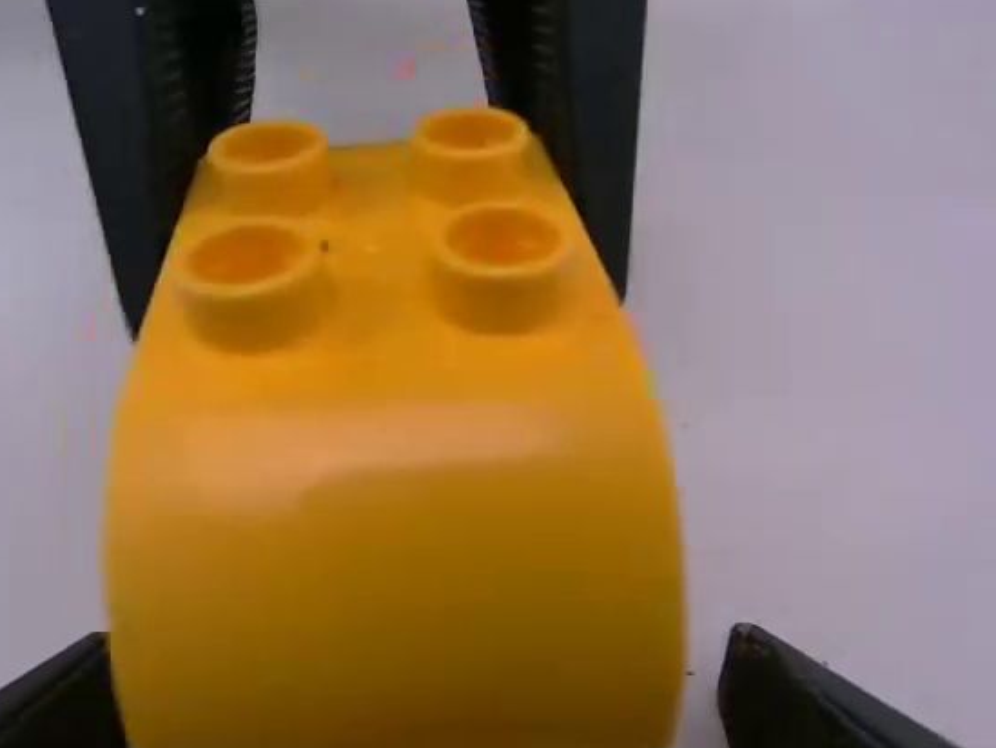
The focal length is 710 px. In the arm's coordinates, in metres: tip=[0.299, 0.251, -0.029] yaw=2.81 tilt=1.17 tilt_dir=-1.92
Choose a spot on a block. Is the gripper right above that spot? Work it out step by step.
Block: pixel (398, 581)
Where the gripper would land: (422, 668)
Gap right in the picture ≈ -0.004 m
Gap up in the picture ≈ -0.017 m (as if seen from straight overhead; perspective puts the point's pixel above the landing spot)
Picture right, in the arm's axes = (cos(yaw), sin(yaw)) = (cos(2.81), sin(2.81)) = (-0.946, 0.326)
Picture up, in the arm's axes = (-sin(yaw), cos(yaw)) = (-0.326, -0.946)
Move = gap right · picture right + gap up · picture up = -0.004 · (-0.946, 0.326) + (-0.017) · (-0.326, -0.946) = (0.009, 0.015) m
New position = tip + move = (0.299, 0.251) + (0.009, 0.015) = (0.308, 0.266) m
Distance to move = √(0.009² + 0.015²) = 0.017 m
Lined up (within 0.02 m)? 0.017 < 0.02, so yes
